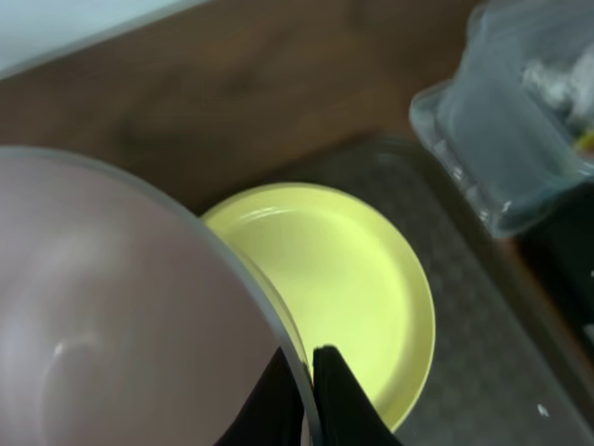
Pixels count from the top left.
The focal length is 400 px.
**Question:** Where along the depth axis is the spot at pixel (300, 408), counting from the camera?
**Answer:** 0.070 m

**Question:** How far off is the spot at pixel (500, 186) from whoever took this picture?
**Answer:** 0.321 m

**Question:** Estimate depth: the spot at pixel (161, 356).
**Answer:** 0.124 m

**Question:** Between the spot at pixel (267, 55) and the spot at pixel (553, 383), which is nearer the lens?
**Answer:** the spot at pixel (553, 383)

**Question:** Tell me the distance from the viewpoint to the spot at pixel (585, 423).
**Answer:** 0.277 m

**Question:** Q: distance between the spot at pixel (161, 356) and the spot at pixel (500, 186)?
**Answer:** 0.293 m

**Question:** Depth to the spot at pixel (578, 330), please.
**Answer:** 0.280 m

